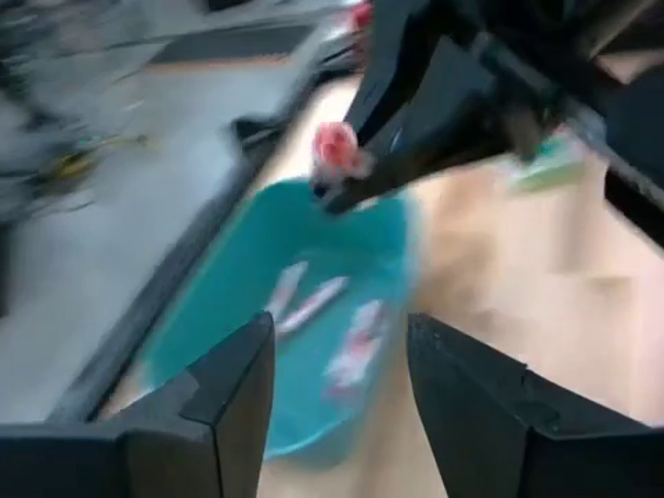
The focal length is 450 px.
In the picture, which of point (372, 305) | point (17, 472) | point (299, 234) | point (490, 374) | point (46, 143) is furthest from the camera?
point (46, 143)

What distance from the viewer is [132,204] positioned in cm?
222.4

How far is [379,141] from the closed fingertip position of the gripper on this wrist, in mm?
82

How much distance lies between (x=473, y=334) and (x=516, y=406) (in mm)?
271

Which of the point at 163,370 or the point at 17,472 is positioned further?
the point at 163,370

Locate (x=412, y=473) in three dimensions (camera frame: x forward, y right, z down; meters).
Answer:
(0.275, 0.049, 0.138)

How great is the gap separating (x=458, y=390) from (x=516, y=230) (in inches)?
12.54

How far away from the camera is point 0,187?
2.766m

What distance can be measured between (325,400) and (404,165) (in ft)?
0.701

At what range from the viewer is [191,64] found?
10.446ft

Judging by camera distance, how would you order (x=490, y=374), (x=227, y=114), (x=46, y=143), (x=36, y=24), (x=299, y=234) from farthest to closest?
(x=36, y=24) > (x=46, y=143) > (x=227, y=114) > (x=299, y=234) > (x=490, y=374)

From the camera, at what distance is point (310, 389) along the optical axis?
32.7 cm

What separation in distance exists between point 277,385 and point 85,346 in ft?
5.348

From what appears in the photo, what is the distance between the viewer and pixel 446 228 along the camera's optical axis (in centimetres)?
39.2

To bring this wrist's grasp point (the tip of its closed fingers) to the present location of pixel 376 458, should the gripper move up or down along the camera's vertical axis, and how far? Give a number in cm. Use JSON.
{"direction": "down", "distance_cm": 11.4}

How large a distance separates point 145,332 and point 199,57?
329.7 cm

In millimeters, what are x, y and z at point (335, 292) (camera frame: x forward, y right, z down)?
(371, 2, 36)

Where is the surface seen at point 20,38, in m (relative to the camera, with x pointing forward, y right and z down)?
(3.159, -2.321, -1.571)

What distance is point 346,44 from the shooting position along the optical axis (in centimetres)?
62.0

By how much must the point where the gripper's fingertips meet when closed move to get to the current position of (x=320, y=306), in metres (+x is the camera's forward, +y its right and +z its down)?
(0.255, -0.013, 0.027)

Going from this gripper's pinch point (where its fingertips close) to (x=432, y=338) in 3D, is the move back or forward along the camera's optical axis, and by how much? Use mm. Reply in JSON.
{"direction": "back", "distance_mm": 19}

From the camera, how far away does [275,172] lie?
52.3 cm

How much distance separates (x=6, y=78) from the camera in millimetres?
2872

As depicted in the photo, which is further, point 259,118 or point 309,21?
point 309,21

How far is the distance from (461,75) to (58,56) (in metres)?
4.768

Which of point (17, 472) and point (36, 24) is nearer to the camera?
point (17, 472)

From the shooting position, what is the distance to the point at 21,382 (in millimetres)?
1627
